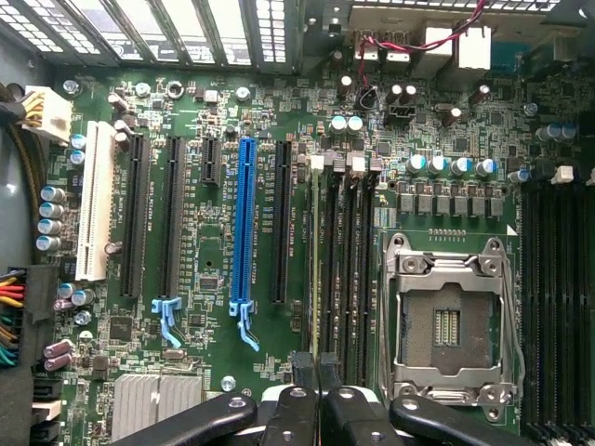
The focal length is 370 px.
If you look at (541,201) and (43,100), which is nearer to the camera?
(43,100)

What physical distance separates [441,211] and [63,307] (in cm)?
21.3

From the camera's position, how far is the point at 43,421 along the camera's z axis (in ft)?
0.640

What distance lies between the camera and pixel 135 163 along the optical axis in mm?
202

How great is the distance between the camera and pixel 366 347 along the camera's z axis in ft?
0.671

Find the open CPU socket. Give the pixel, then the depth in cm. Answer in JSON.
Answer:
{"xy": [447, 321], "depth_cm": 20.6}

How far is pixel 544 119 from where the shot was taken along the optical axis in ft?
0.714

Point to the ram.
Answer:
(316, 252)

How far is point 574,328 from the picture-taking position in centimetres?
20.8

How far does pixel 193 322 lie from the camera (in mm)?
205

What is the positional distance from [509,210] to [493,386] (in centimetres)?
10.0

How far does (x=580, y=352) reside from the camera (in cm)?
20.6

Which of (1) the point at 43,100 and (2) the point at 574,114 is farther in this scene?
(2) the point at 574,114

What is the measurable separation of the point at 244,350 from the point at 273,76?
160mm

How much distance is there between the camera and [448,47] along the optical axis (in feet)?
0.619

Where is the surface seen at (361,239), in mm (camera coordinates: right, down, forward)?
(37, 7, 209)

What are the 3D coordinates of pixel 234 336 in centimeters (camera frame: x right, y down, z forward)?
(-3.5, 6.2, 20.5)

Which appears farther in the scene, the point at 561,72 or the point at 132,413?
the point at 561,72

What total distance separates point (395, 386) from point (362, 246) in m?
0.079
